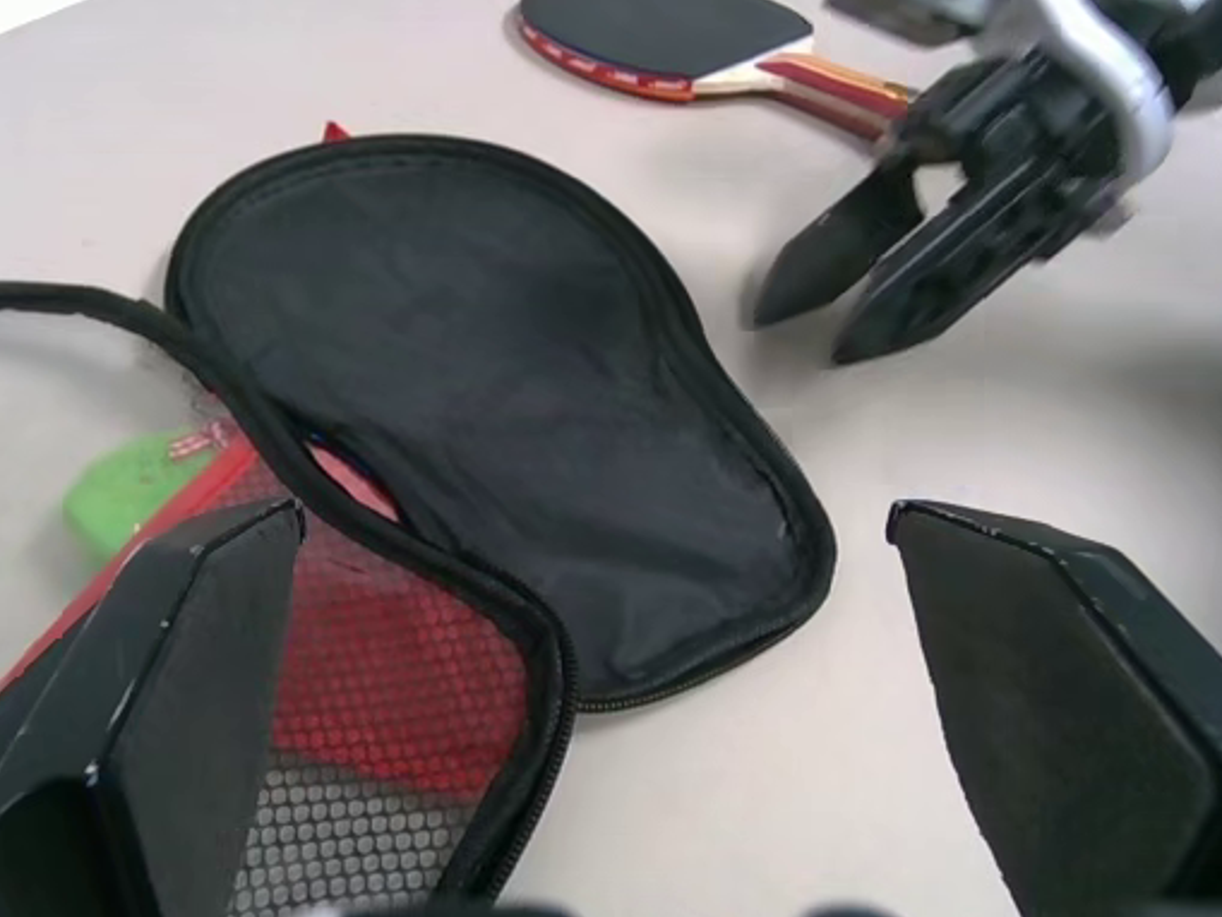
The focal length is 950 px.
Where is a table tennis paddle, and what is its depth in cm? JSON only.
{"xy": [644, 32], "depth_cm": 50.7}
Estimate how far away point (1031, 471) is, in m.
0.30
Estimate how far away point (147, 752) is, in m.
0.06
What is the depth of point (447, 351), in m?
0.31
